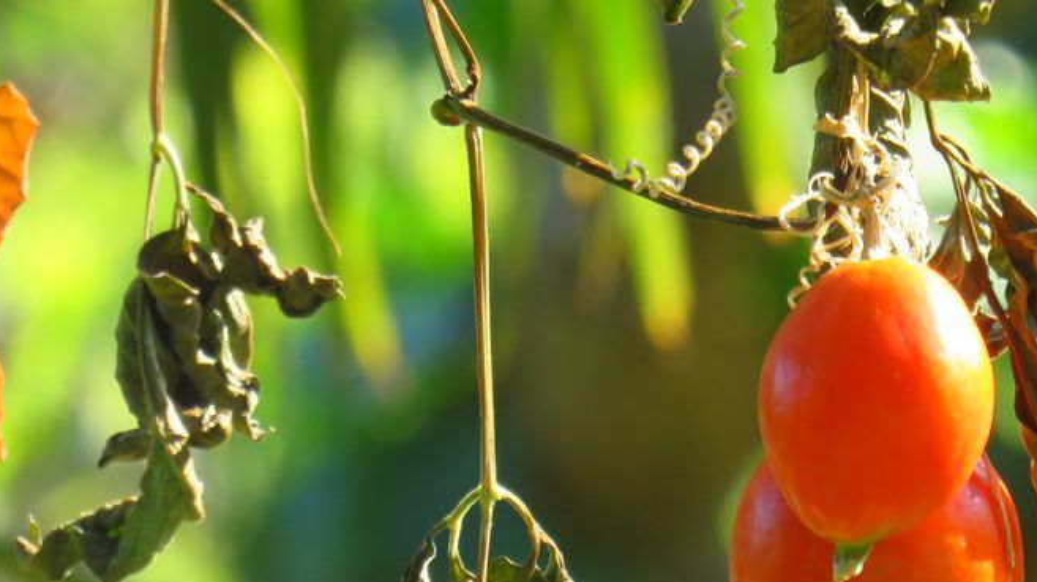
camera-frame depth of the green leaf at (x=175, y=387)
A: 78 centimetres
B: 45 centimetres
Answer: B
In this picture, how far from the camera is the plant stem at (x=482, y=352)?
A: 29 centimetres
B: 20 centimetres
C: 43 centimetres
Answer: C
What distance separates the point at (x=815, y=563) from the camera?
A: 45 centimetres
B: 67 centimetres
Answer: A
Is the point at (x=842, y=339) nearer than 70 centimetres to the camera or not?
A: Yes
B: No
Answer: A
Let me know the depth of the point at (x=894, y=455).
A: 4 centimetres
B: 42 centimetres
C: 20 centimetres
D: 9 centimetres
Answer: B
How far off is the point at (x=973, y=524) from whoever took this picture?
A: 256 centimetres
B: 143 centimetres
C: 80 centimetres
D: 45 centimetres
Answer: D
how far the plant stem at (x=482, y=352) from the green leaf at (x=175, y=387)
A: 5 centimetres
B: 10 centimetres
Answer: A
